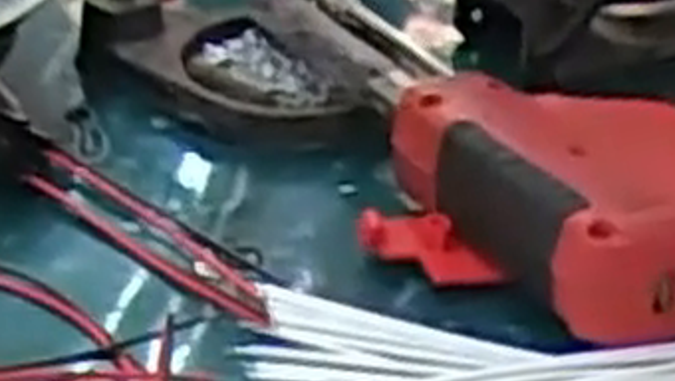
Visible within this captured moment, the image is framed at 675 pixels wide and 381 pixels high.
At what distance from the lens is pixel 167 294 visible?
1.159ft

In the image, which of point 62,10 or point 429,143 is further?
point 62,10

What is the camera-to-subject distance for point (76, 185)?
1.281 ft

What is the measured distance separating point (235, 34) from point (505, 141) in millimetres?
126

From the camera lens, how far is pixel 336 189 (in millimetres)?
399

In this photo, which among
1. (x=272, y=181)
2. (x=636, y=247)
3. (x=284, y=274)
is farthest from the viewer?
(x=272, y=181)

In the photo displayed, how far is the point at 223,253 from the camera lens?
0.367 meters

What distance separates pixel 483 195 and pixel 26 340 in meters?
0.104

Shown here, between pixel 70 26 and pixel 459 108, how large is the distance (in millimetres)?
130

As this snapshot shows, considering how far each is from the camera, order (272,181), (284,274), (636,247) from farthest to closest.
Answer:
(272,181)
(284,274)
(636,247)

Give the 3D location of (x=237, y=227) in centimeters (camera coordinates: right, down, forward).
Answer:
(-2.4, 0.9, 37.7)

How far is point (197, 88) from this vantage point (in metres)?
0.424

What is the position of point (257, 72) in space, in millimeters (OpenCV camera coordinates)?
(-23, -33, 446)

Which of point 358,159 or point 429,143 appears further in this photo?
point 358,159

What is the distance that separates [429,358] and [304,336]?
0.027 metres

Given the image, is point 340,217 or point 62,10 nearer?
point 340,217

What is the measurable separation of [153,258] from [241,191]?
33 millimetres

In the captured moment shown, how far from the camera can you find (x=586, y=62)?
1.485 ft

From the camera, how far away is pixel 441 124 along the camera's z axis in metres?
0.363

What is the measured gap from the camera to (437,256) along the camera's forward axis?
363 mm

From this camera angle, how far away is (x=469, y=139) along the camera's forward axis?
358mm

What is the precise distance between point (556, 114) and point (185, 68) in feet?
0.364

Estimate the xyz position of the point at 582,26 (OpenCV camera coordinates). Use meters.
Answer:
(0.068, -0.046, 0.448)
